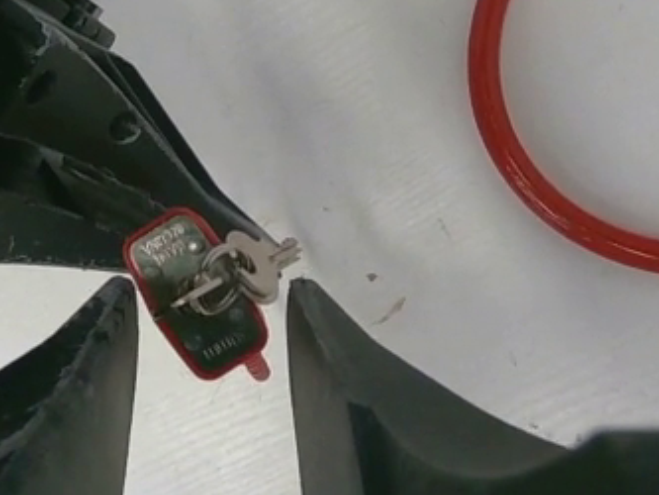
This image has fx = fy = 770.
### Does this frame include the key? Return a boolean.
true

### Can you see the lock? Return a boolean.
true

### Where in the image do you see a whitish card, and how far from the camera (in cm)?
whitish card not found

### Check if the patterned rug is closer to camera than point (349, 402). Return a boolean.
no patterned rug in view

